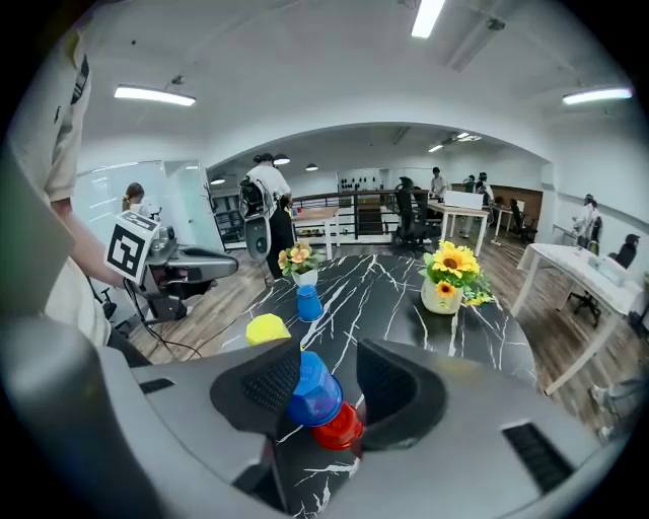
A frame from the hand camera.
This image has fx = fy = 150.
How do the spot at (251,149) and the spot at (440,225) compare, which is closer to the camera? -> Going with the spot at (440,225).
how far apart the spot at (435,378) and the spot at (395,245)
Round it. -> My estimate is 9 feet.
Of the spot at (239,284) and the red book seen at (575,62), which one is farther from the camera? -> There isn't a red book in this view.
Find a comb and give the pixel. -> I don't see a comb.
